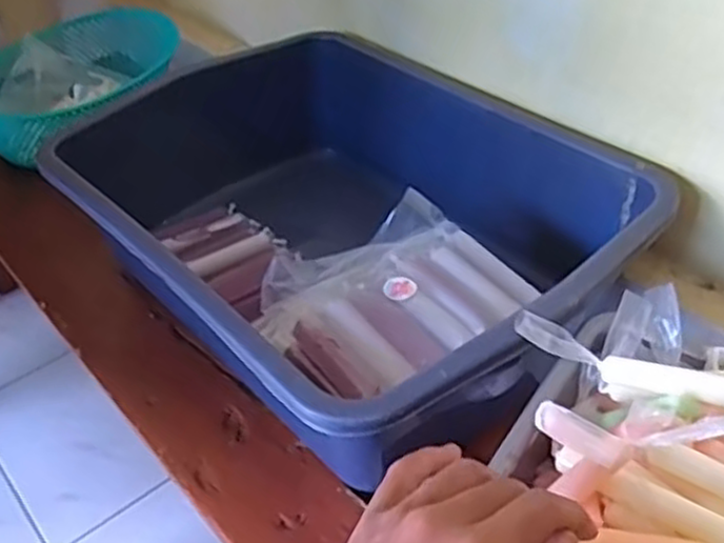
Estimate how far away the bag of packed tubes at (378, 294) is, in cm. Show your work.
Opposite edges: (285, 356), (474, 237)
Actual span ≈ 17.0 cm
Span in pixels = √((474 - 285)² + (356 - 237)²) = 223 px
Focal length ≈ 770 px
Depth = focal length × actual span / span in pixels = 770 × 17.0 / 223 = 58.7 cm
